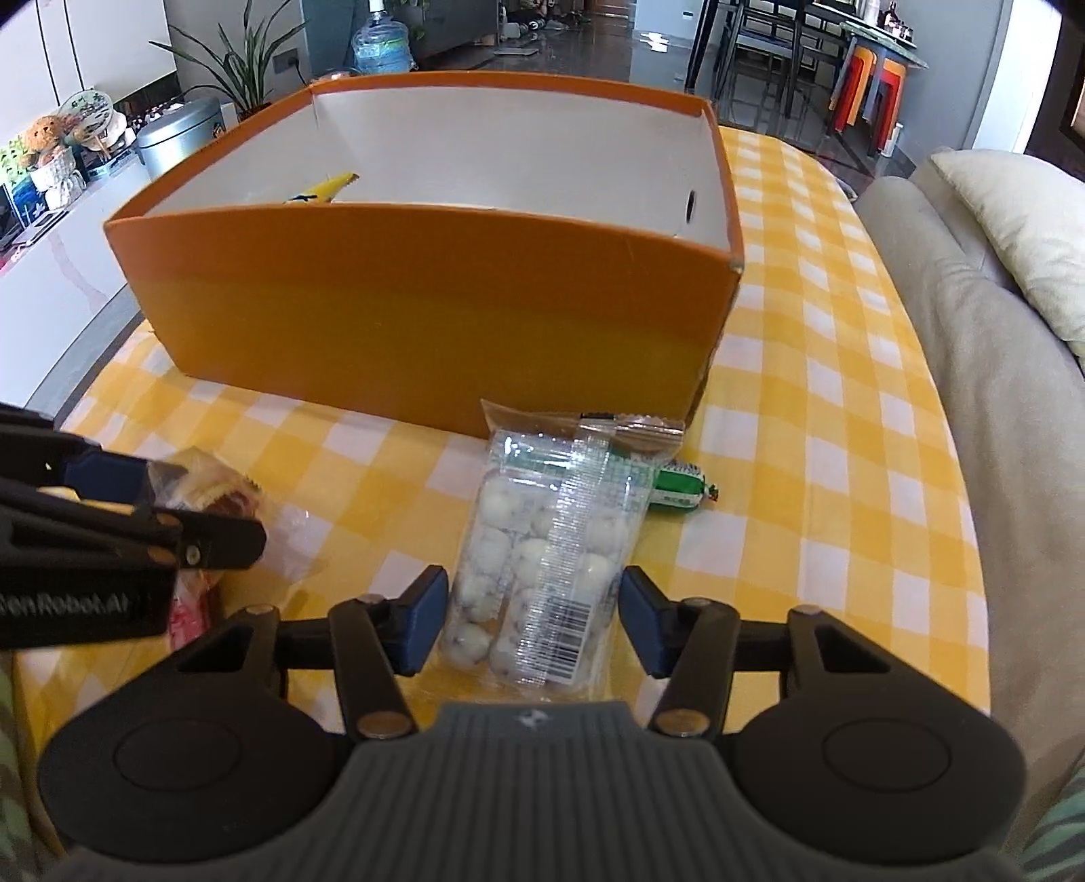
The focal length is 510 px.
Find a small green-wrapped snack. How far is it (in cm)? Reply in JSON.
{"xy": [682, 489], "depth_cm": 19.8}
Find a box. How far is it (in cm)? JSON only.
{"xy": [421, 306], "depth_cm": 17.2}
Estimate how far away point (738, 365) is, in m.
0.261
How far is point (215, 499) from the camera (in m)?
0.142
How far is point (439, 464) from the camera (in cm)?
22.2
